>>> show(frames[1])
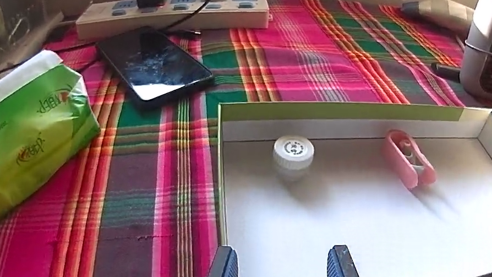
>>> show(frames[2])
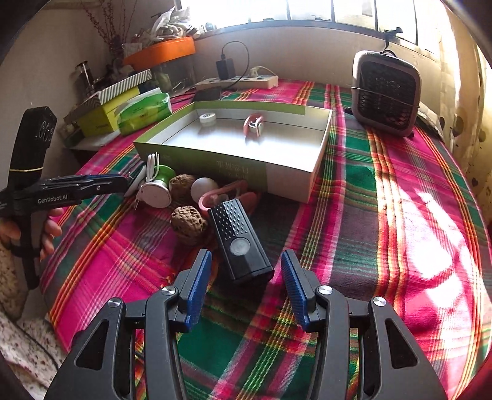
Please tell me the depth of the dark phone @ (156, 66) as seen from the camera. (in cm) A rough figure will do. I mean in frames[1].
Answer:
30 centimetres
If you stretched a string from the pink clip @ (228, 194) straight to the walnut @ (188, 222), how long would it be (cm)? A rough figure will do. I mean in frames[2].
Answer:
5 centimetres
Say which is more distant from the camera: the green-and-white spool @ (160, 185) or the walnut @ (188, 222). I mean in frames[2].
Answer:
The green-and-white spool
